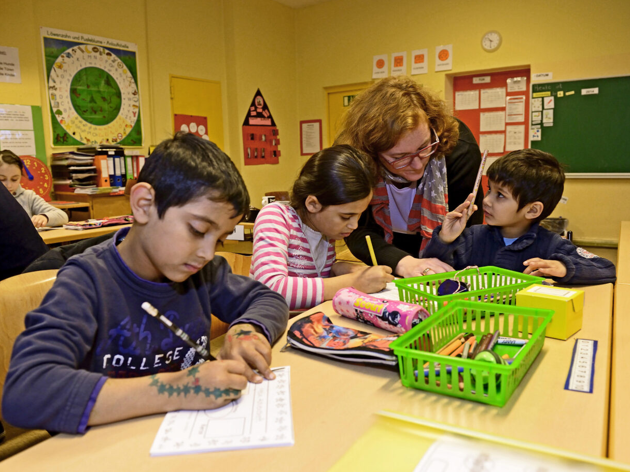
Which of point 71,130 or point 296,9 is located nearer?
point 71,130

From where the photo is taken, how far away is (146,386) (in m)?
0.77

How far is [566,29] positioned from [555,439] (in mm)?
4561

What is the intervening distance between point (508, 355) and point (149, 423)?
1.99ft

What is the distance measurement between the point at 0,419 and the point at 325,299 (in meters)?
0.78

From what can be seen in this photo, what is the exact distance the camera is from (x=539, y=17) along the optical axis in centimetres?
442

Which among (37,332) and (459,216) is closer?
(37,332)

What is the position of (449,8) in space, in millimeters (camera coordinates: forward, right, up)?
(4851, 1291, 2179)

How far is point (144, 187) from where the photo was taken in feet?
2.97

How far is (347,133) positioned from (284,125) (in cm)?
425

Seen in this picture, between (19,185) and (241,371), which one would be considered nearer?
(241,371)

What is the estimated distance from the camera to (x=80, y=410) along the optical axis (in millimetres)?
718

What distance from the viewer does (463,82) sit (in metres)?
4.98

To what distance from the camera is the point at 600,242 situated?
14.3 feet

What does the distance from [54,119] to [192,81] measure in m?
1.42

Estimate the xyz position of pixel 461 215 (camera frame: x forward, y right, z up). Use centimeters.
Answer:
(159, 46, 6)

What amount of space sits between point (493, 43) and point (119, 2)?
11.0ft

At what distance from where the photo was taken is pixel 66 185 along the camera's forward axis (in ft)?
13.4

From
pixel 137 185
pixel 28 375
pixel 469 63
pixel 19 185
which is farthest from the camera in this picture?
pixel 469 63

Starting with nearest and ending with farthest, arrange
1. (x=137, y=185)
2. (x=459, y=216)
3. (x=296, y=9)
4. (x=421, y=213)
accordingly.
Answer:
(x=137, y=185) < (x=459, y=216) < (x=421, y=213) < (x=296, y=9)

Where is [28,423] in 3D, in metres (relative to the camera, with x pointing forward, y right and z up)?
(0.71, -0.39, -0.26)

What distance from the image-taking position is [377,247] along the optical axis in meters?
1.73

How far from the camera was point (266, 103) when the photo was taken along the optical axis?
5685mm
